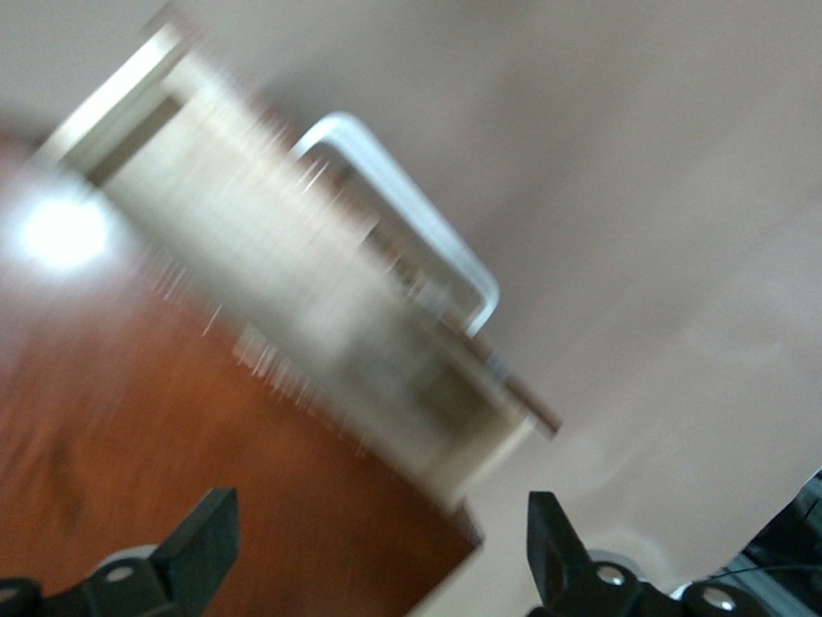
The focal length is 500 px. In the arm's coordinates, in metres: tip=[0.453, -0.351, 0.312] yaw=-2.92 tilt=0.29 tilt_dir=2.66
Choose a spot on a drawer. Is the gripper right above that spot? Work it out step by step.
Drawer: pixel (297, 296)
Spot straight below the gripper: (336, 326)
Gap right in the picture ≈ -0.026 m
Gap up in the picture ≈ 0.024 m
Picture right, in the arm's axes = (cos(yaw), sin(yaw)) = (cos(-2.92), sin(-2.92)) = (-0.976, -0.220)
Picture up, in the arm's axes = (-sin(yaw), cos(yaw)) = (0.220, -0.976)
Move = gap right × picture right + gap up × picture up = -0.026 × (-0.976, -0.220) + 0.024 × (0.220, -0.976) = (0.031, -0.018) m
Goal = tip + move = (0.453, -0.351) + (0.031, -0.018) = (0.484, -0.369) m
Length of the move = √(0.031² + (-0.018)²) = 0.036 m
Lined up (within 0.02 m)? 0.036 ≥ 0.02, so no
